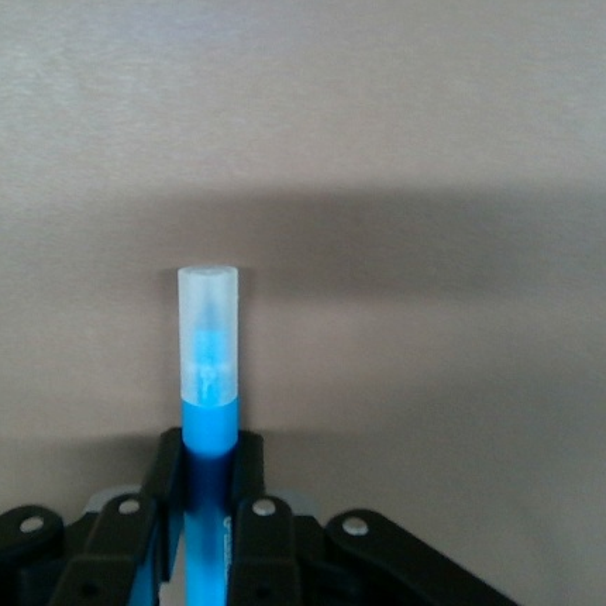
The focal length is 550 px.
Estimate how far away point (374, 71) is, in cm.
14.0
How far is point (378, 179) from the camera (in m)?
0.145
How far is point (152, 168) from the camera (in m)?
0.145
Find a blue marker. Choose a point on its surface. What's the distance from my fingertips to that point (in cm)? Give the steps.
Where the fingertips would meet: pixel (214, 468), depth ≈ 16.4 cm
Blue marker: pixel (207, 288), depth ≈ 12.9 cm
Ahead = object depth − fingertip depth = 12.9 − 16.4 = -3.5 cm
Right of the fingertips ≈ 0.1 cm
Down from the fingertips ≈ -5.5 cm
Distance = √(ahead² + right² + down²) = √((-3.5)² + 0.1² + (-5.5)²) = 6.5 cm
